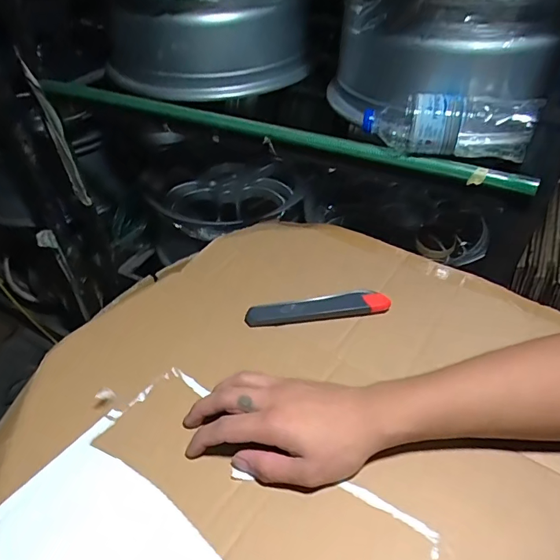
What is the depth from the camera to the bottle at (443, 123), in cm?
58.0
